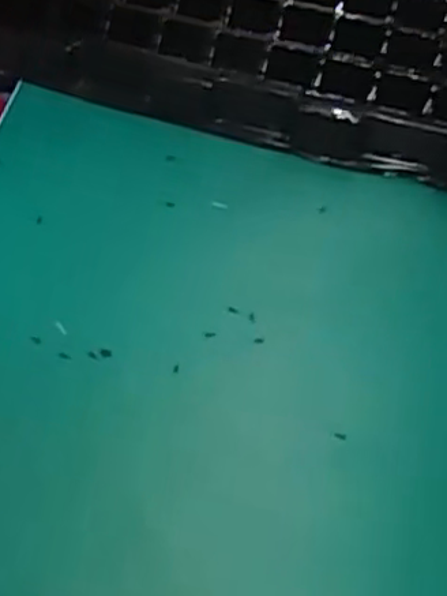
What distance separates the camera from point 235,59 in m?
0.48

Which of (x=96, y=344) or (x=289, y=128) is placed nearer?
(x=96, y=344)

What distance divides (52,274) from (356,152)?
182 mm

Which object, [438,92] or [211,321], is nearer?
[211,321]

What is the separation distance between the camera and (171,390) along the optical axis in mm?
407

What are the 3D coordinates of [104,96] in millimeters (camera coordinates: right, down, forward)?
(-70, -118, 492)

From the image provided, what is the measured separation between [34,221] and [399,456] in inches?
8.59

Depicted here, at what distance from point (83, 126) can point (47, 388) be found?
0.16 meters

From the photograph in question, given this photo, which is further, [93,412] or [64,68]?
[64,68]

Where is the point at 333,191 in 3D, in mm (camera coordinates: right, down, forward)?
(60, -59, 470)

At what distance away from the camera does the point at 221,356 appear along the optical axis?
1.367 ft

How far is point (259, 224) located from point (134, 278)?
0.244ft

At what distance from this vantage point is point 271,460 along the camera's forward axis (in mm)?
398

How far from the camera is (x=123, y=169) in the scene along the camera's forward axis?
468mm

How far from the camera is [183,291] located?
42.8cm

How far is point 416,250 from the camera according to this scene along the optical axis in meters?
0.45

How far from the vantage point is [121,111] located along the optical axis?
492 mm

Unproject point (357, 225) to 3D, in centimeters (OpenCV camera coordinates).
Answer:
(7.2, -3.9, 45.8)

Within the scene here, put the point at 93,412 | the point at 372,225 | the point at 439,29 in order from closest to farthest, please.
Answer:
the point at 93,412
the point at 372,225
the point at 439,29

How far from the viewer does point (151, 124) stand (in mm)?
489

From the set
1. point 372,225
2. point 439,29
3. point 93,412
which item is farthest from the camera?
point 439,29

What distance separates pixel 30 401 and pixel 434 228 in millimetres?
226

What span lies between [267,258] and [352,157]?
0.09 meters
